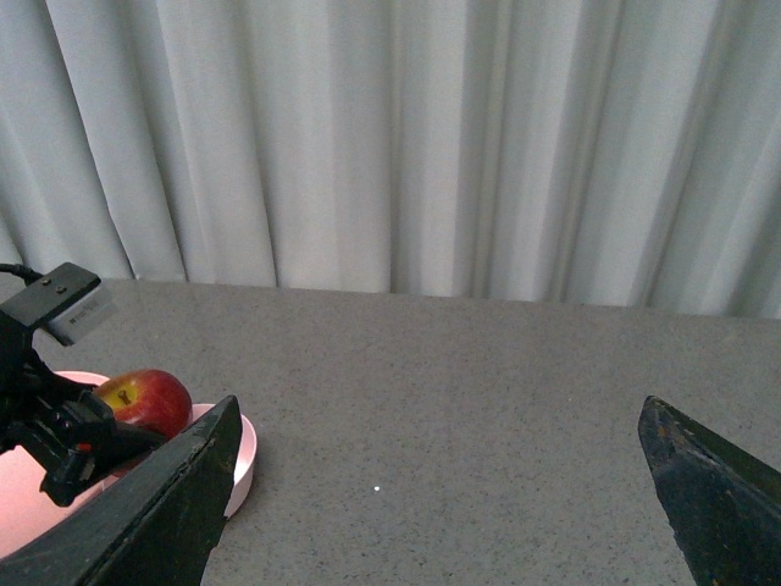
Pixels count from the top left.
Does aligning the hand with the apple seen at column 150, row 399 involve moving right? no
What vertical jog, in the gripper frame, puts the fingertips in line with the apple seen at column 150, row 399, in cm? 17.8 cm down
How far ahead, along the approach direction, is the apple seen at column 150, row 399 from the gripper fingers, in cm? 20.0 cm
